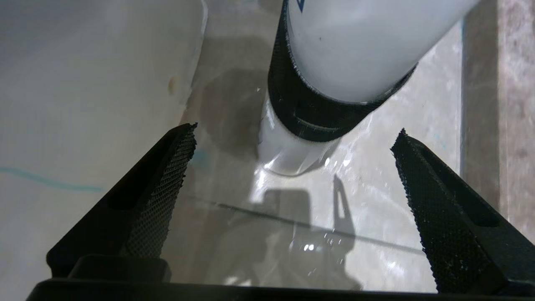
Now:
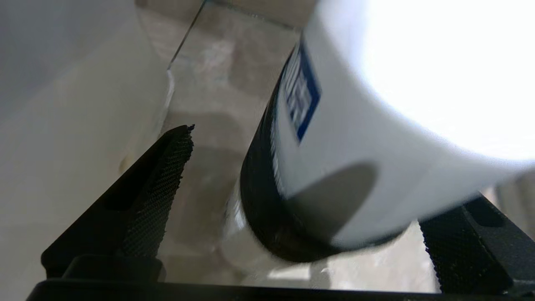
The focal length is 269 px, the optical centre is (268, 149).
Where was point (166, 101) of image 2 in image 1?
[202, 28]
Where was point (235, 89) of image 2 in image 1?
[265, 11]
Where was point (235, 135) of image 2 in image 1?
[267, 57]
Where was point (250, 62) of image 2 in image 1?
out of view
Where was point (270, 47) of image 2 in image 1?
out of view
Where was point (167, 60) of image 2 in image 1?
out of view
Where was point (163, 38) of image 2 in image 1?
out of view
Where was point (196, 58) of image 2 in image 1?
out of view
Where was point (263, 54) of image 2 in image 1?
out of view
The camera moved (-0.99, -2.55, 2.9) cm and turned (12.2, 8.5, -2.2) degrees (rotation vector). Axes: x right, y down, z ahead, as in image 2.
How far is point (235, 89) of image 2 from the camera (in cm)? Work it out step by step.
In image 1: (265, 11)
Lens distortion: small
With the camera's turn undone = (265, 11) rotated by (-12.2, -8.5, 2.2) degrees = (230, 75)
Parallax in y = 75 - 89 = -14 px
Pixels from centre = 75 - 149 = -74 px
Depth = (focal length * move down - pixels from centre * move ahead) / parallax = (269 * (-2.55) - (-74) * 2.9) / (-14) = (-685.95 - (-214.6)) / (-14) = -471.35 / (-14) = 33.7 cm
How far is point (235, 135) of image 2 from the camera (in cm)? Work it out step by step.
In image 1: (267, 57)
Lens distortion: small
With the camera's turn undone = (267, 57) rotated by (-12.2, -8.5, 2.2) degrees = (230, 116)
Parallax in y = 116 - 135 = -19 px
Pixels from centre = 116 - 149 = -33 px
Depth = (focal length * move down - pixels from centre * move ahead) / parallax = (269 * (-2.55) - (-33) * 2.9) / (-19) = (-685.95 - (-95.7)) / (-19) = -590.25 / (-19) = 31.1 cm
